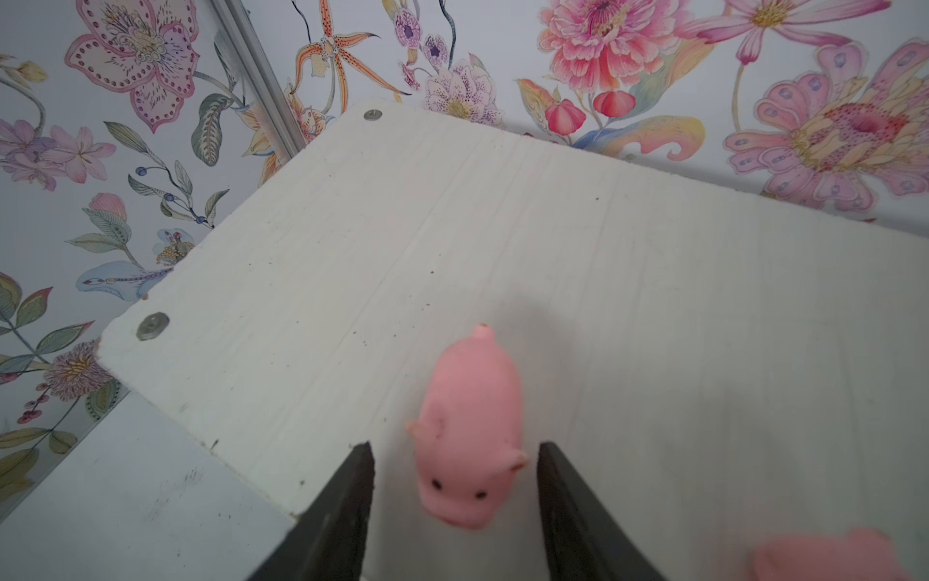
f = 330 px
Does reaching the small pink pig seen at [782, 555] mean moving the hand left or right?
right

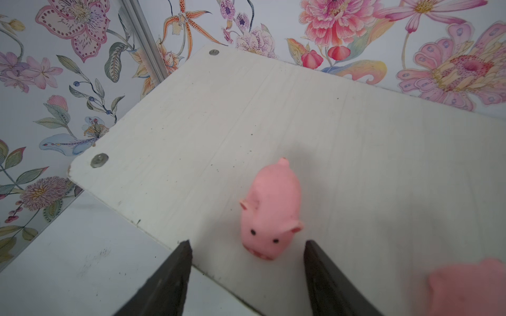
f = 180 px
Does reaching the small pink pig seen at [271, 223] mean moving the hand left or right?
right

